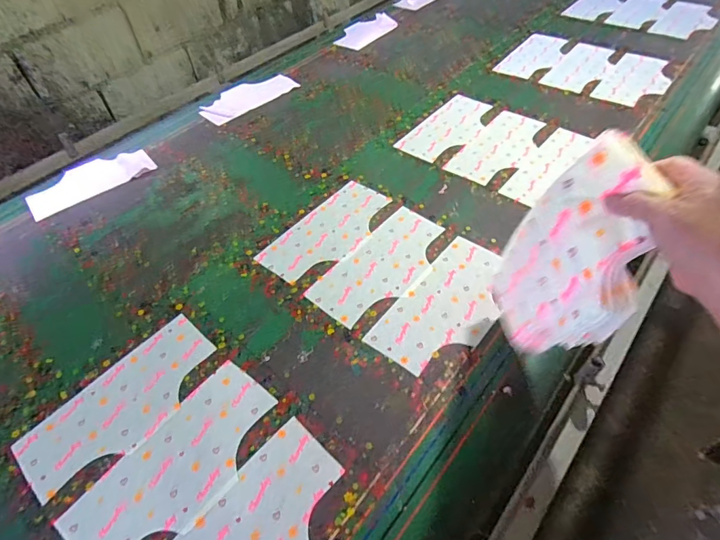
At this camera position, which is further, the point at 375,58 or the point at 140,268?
the point at 375,58

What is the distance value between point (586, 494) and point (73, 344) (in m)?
1.464

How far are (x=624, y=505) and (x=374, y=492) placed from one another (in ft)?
3.796

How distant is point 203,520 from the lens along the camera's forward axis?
54.0 centimetres

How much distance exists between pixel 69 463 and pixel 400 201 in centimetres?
75.2

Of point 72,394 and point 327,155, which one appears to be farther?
point 327,155

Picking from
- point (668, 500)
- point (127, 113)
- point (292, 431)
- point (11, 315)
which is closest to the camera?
point (292, 431)

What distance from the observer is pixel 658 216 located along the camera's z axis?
40.3 centimetres

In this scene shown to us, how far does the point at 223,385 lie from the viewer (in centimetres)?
66.2

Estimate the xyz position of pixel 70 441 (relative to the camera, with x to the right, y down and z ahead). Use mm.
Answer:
(-434, 257, 601)

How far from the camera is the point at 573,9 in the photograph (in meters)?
1.552

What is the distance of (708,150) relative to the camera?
1.032 metres

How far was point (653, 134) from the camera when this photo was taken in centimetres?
107.1

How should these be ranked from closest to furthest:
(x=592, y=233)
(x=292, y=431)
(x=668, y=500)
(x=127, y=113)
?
(x=592, y=233) → (x=292, y=431) → (x=668, y=500) → (x=127, y=113)

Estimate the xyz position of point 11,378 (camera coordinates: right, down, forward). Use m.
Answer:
(-0.587, 0.183, 0.668)

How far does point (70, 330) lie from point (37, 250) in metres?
0.267

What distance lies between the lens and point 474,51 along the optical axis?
136.2 centimetres

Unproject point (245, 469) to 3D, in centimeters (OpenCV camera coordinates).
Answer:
(-16.2, 28.0, 57.9)

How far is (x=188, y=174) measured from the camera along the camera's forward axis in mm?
1006

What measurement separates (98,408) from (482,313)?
2.123 ft

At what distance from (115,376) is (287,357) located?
28.8cm

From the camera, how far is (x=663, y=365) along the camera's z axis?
144.3 centimetres

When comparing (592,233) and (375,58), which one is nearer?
(592,233)
